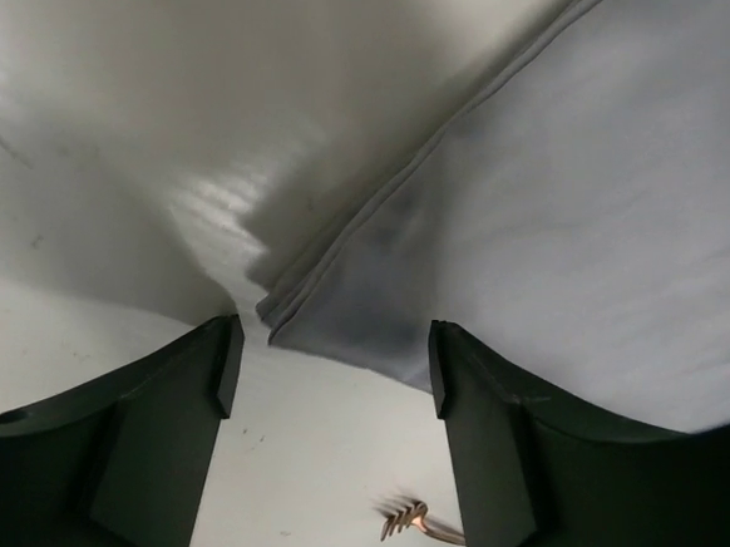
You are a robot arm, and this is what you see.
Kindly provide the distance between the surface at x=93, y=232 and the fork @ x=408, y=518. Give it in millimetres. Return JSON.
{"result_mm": 290}
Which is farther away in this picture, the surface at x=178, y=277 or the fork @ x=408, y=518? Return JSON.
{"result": "fork @ x=408, y=518"}
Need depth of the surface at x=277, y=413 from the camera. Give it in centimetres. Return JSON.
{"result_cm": 19.2}
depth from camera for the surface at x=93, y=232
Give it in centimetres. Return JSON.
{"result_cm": 11.2}
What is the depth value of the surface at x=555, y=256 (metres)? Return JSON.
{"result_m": 0.175}
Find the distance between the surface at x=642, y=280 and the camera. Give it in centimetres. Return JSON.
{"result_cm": 20.6}
